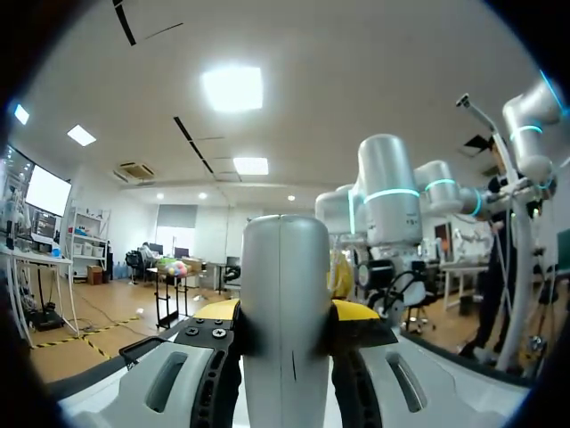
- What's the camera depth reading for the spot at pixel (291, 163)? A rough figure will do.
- approximately 3.3 m
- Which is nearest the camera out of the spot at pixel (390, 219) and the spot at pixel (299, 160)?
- the spot at pixel (390, 219)
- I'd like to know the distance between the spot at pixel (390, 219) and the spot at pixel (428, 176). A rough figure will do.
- approximately 0.5 m
